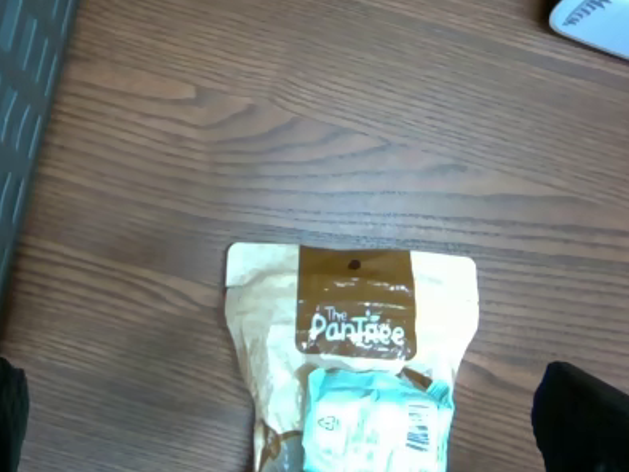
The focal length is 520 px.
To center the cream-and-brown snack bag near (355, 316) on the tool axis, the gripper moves 4.9 centimetres to the right and 11.5 centimetres down.
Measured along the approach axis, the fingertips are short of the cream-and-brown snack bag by 16.8 centimetres.
